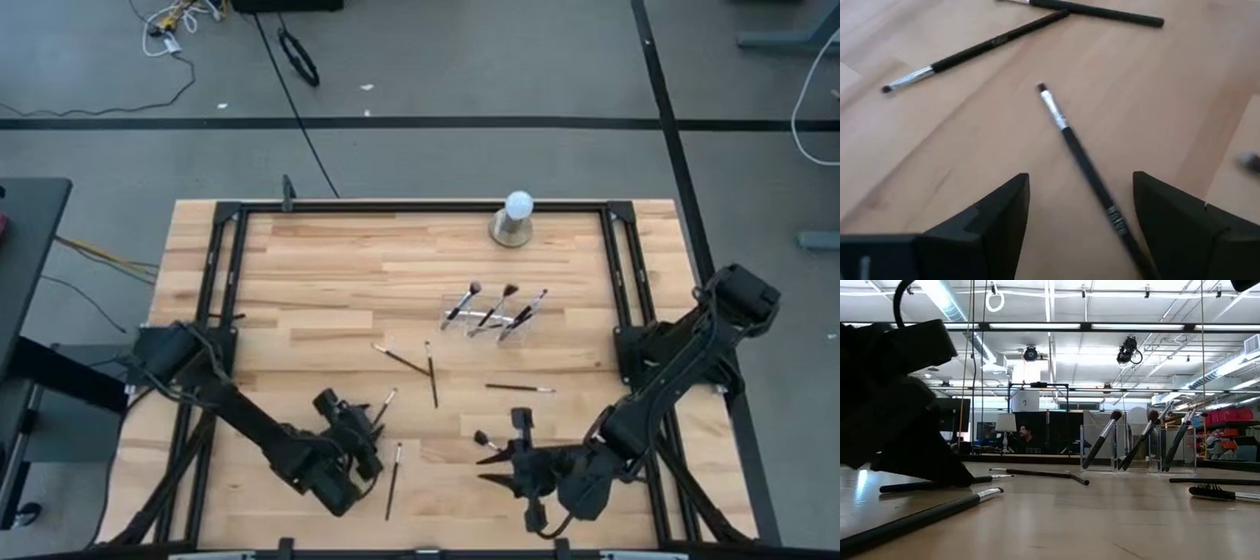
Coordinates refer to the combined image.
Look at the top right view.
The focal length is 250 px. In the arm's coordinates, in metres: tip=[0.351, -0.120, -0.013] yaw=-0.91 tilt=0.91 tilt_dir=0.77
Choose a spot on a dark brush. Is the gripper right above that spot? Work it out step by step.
Dark brush: at (1080, 155)
Spot straight below the gripper: (1083, 186)
Gap right in the image: about 0.000 m
Gap up in the image: about 0.013 m
Image right, in the arm's axes = (cos(yaw), sin(yaw)) = (cos(-0.91), sin(-0.91)) = (0.614, -0.790)
Image up, in the arm's axes = (-sin(yaw), cos(yaw)) = (0.790, 0.614)
Move = gap right * image right + gap up * image up = 0.000 * (0.614, -0.790) + 0.013 * (0.790, 0.614) = (0.010, 0.008) m
Goal = tip + move = (0.351, -0.120) + (0.010, 0.008) = (0.361, -0.112) m
Length of the move = sqrt(0.010^2 + 0.008^2) = 0.013 m
Lined up (within 0.02 m)? 0.013 < 0.02, so yes
